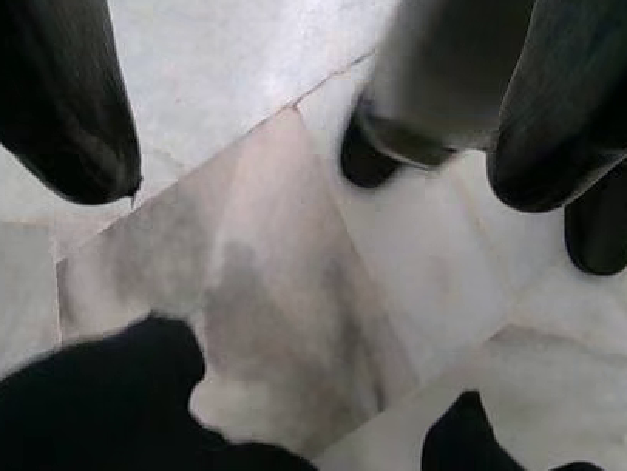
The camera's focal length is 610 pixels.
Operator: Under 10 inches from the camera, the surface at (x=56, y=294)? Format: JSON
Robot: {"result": false}
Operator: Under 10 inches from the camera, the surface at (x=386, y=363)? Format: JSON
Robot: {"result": false}
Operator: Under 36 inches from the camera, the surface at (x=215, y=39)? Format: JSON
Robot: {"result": true}
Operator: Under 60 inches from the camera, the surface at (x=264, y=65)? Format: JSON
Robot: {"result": true}
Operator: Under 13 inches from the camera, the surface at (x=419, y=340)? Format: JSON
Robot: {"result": false}
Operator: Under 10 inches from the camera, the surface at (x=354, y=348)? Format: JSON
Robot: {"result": false}
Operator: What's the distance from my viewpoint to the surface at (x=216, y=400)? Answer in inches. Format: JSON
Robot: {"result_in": 24.0}
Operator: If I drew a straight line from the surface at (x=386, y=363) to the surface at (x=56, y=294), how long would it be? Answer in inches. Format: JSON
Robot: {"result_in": 13.3}
